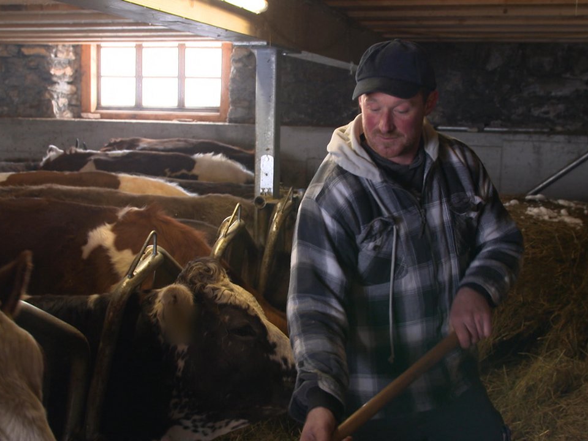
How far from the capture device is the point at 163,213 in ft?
9.65

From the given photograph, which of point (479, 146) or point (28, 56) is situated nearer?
point (479, 146)

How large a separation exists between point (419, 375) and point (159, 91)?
8.28m

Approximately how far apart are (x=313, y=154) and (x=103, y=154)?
240cm

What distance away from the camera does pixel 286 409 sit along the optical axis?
6.68 feet

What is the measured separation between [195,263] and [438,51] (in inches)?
217

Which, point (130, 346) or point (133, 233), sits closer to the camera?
point (130, 346)

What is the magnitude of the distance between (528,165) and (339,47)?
3068 millimetres

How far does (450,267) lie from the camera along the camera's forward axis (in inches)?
58.0

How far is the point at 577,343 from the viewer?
376cm

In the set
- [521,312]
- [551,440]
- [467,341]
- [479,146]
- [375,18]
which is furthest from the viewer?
[479,146]

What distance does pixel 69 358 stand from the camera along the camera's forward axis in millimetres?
1694

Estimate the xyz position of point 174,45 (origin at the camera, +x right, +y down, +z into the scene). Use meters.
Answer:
(-1.73, -2.55, 8.75)

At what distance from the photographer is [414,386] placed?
147cm

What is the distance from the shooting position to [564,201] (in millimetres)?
5495

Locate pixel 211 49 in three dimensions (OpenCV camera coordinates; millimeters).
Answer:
(-1184, -2462, 8659)

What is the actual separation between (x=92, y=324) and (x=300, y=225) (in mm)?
844

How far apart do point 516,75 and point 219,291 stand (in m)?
5.70

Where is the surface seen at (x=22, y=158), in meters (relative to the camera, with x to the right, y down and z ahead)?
(-3.78, -0.86, 8.43)

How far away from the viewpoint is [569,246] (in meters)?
4.08

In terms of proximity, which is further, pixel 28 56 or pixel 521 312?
pixel 28 56

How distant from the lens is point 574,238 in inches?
163

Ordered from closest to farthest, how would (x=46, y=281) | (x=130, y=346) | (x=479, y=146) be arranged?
1. (x=130, y=346)
2. (x=46, y=281)
3. (x=479, y=146)
